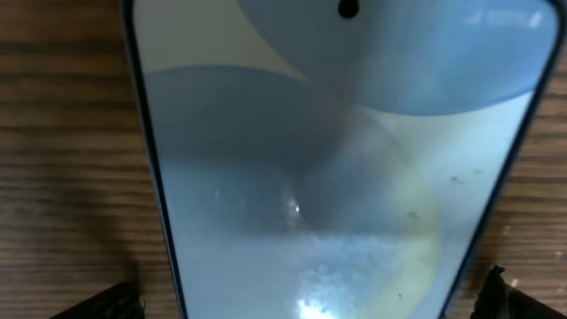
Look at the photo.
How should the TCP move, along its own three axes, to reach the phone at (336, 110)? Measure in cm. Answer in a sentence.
To touch the phone at (336, 110), the robot must shift its gripper 0.8 cm to the right, 5.6 cm up and 0.2 cm back.
